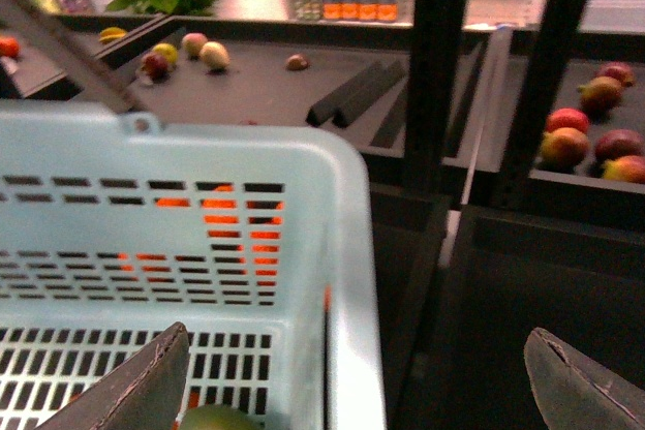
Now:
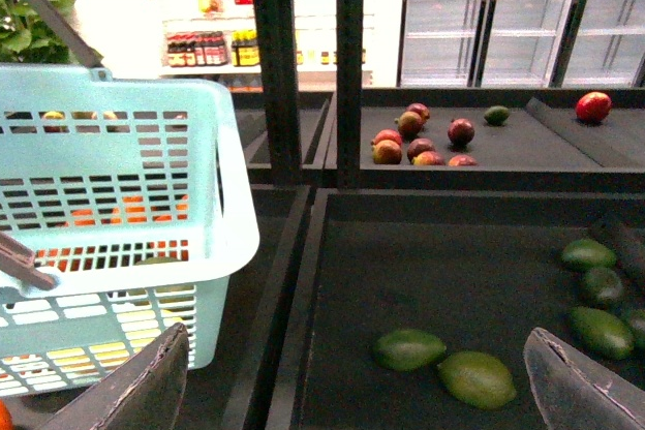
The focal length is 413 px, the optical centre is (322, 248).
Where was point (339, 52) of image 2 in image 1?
[542, 11]
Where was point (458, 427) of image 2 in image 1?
out of view
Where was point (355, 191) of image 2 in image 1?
[514, 217]
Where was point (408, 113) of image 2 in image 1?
[602, 79]
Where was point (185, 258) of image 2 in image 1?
[264, 371]
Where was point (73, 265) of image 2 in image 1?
[120, 357]
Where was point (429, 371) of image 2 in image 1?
out of view
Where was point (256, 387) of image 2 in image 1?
out of view
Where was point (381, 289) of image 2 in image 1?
hidden
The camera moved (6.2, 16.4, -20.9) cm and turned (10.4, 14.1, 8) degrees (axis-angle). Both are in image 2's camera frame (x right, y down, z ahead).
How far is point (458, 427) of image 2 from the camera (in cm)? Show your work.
Same point in image 1: out of view, so can't triangulate
Estimated depth ≈ 49.4 cm
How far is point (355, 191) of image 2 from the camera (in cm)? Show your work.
Same point in image 1: (514, 217)
Lens distortion: small
With the camera's turn undone = (514, 217) rotated by (-10.4, -14.1, -8) degrees = (400, 274)
Parallax in y = 274 − 191 = 83 px
Pixels from centre = 274 − 248 = 26 px
Depth = (focal length × move down − pixels from centre × move ahead) ÷ parallax = (413 × 16.4 − 26 × (-20.9)) ÷ 83 = (6773.2 − (-543.4)) ÷ 83 = 7316.6 ÷ 83 = 88.2 cm
